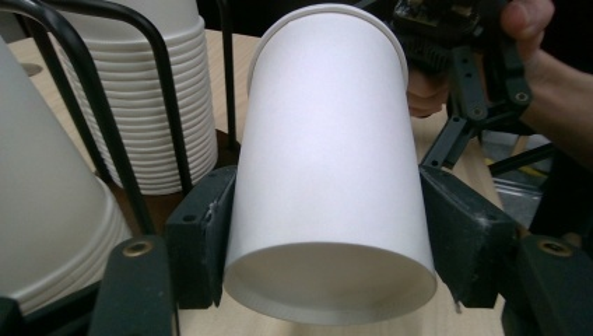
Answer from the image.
The picture puts point [81, 31] at a depth of 14 cm.
Point [164, 30] lies at a distance from point [27, 58] of about 37 cm.
The camera is separated from point [495, 262] by 7 cm.
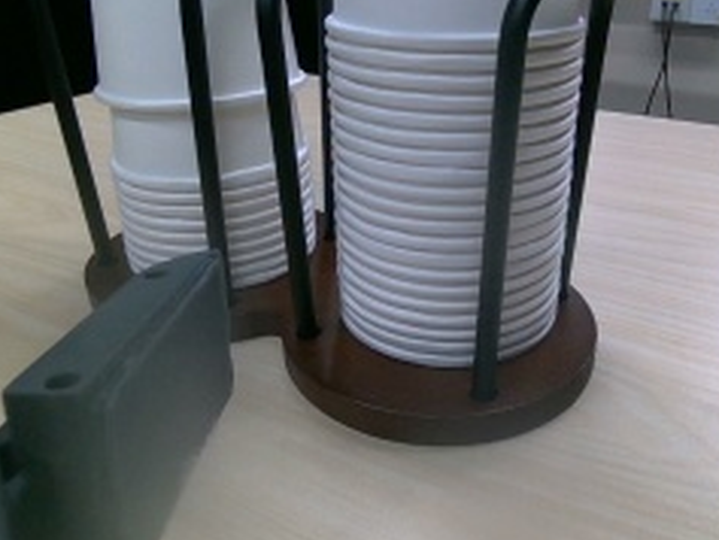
The picture puts point [632, 153] at a depth of 41 cm.
Point [632, 153] lies at a distance from point [265, 389] of about 31 cm.
The camera is separated from point [714, 195] by 34 cm.
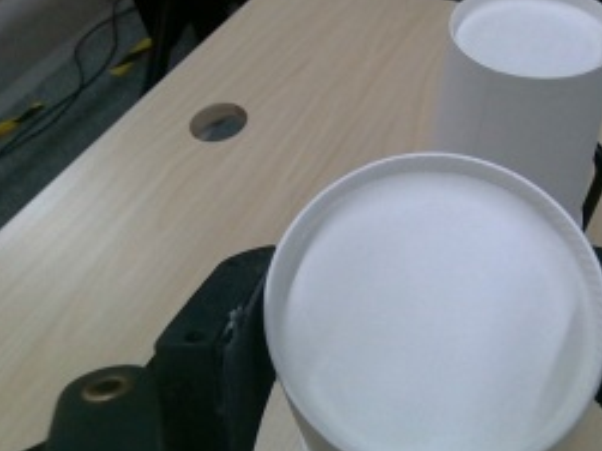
The picture puts point [442, 293] at a depth of 8 cm.
Point [392, 87] lies at a distance from point [442, 404] of about 42 cm.
The camera is separated from point [591, 109] by 15 cm.
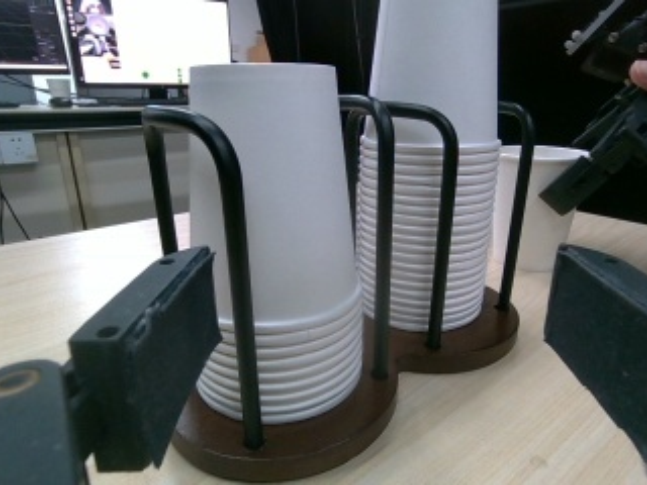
The picture puts point [180, 192] at a depth of 169 cm.
Point [75, 172] lies at a distance from point [332, 431] of about 157 cm.
The camera is separated from point [316, 154] by 16 cm.
